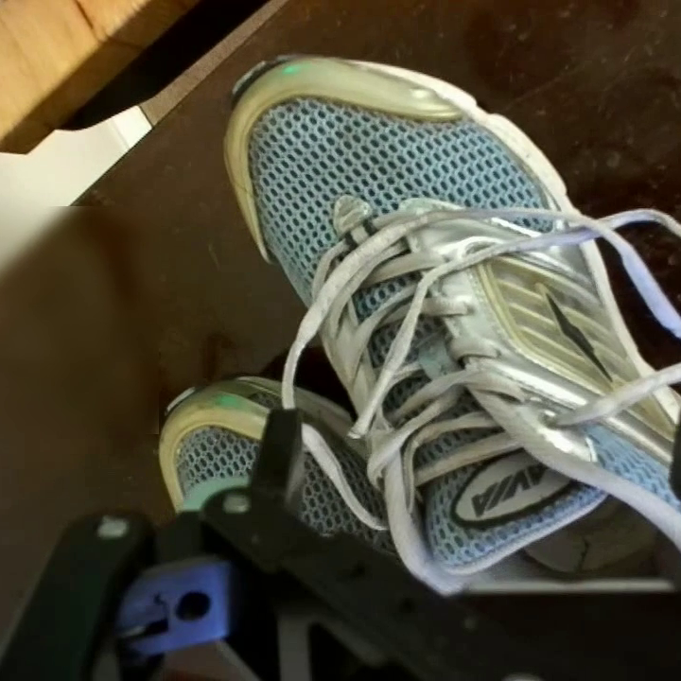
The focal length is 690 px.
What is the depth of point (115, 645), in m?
0.088
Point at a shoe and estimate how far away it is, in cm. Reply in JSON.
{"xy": [422, 230], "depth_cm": 22.6}
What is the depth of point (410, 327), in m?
0.217
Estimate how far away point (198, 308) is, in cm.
34.5
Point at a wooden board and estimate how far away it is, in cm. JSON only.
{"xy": [31, 55], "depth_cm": 36.8}
